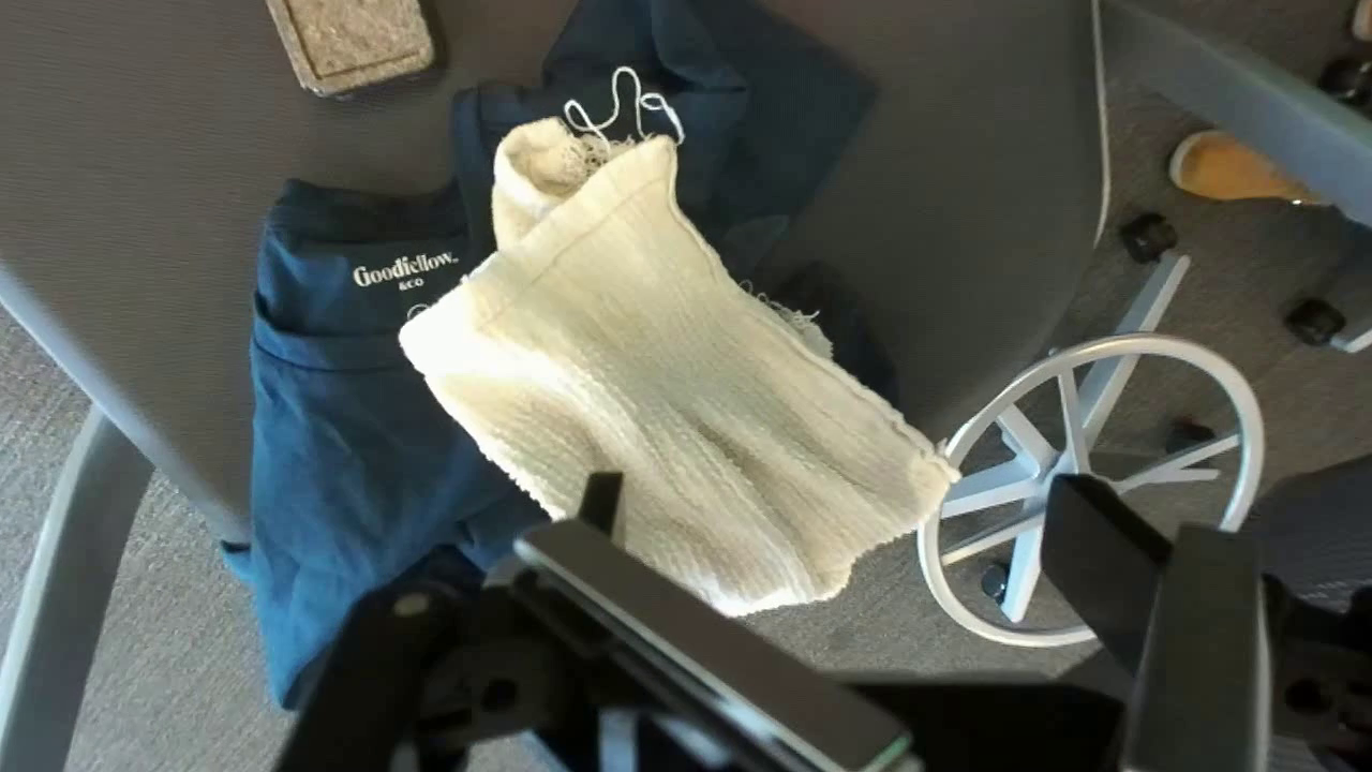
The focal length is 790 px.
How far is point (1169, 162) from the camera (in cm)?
116.2
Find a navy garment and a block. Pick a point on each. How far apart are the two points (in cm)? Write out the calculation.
Navy garment: pixel (366, 429), depth ≈ 31.5 cm
Block: pixel (354, 42), depth ≈ 27.9 cm
Gap in the image plane ≈ 13.9 cm
Depth gap = 31.5 - 27.9 = 3.6 cm
Distance = √(gap in the image plane² + depth gap²) = √(13.9² + 3.6²) = 14.4 cm
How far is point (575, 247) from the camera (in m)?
0.269
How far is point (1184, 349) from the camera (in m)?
1.009
